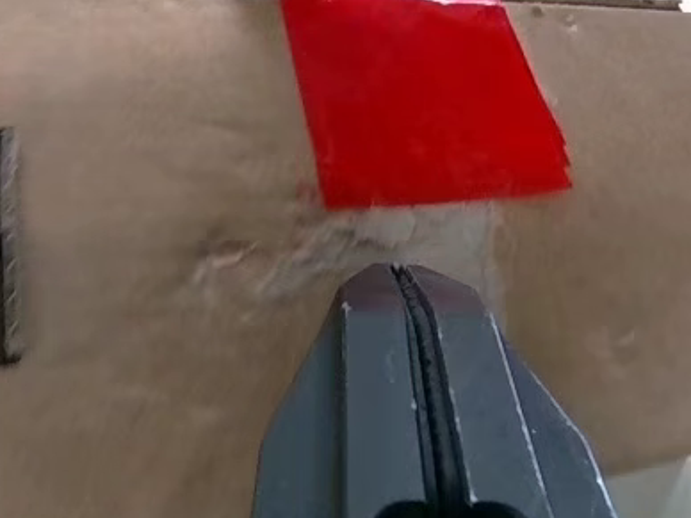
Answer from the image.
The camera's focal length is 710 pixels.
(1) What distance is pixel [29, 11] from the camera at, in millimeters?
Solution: ~107 millimeters
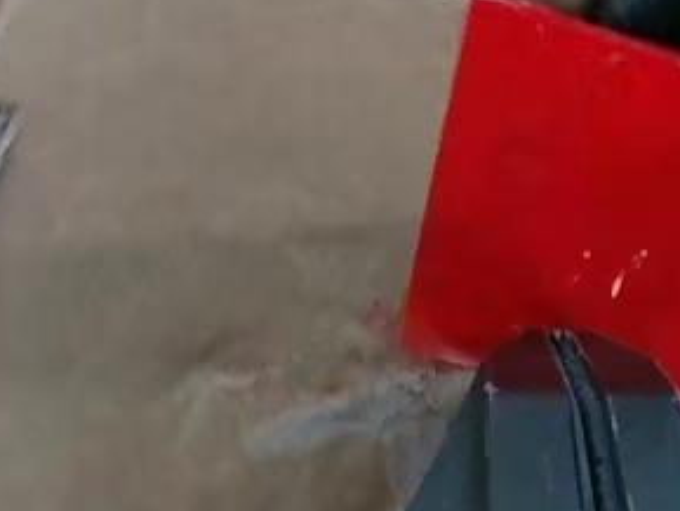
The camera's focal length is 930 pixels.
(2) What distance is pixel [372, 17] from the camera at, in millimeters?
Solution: ~112 millimeters
